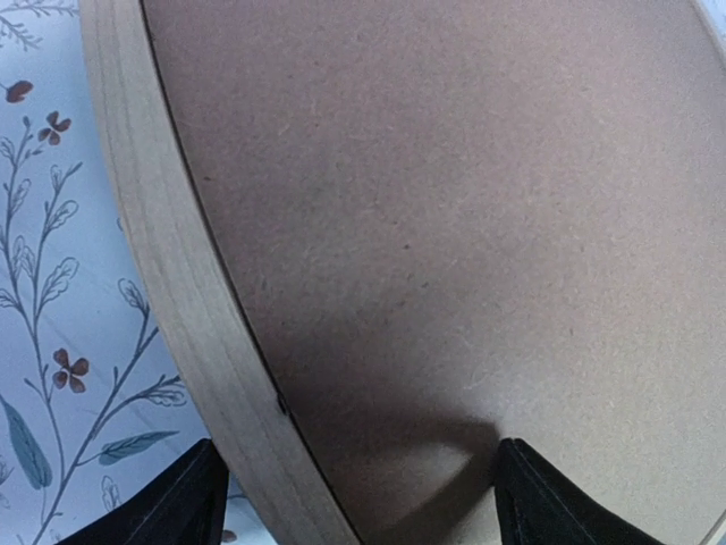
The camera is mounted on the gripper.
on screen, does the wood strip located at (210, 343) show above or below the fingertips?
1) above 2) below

1

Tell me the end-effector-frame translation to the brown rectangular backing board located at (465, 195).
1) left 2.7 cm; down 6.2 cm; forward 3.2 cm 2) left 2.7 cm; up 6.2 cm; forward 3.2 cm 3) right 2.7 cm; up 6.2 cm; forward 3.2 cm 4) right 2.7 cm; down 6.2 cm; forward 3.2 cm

3

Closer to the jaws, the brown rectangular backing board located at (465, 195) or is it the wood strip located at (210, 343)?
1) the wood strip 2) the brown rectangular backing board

1

